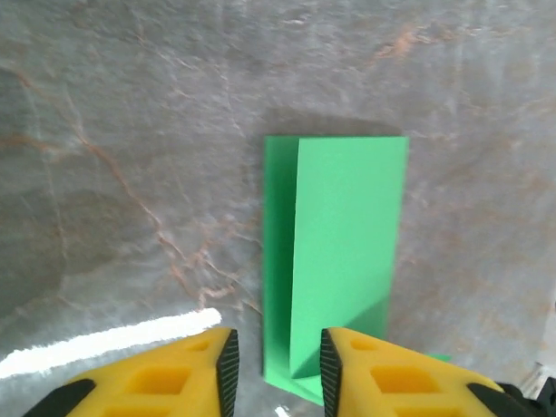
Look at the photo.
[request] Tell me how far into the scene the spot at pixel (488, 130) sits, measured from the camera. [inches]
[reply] 10.6 in
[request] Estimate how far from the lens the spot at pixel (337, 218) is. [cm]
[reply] 15.6 cm
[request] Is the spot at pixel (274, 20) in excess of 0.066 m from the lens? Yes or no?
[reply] yes
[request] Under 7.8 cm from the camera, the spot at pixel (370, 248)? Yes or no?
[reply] no
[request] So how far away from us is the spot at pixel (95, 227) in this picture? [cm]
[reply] 10.0 cm
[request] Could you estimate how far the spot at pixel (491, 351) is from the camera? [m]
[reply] 0.400 m
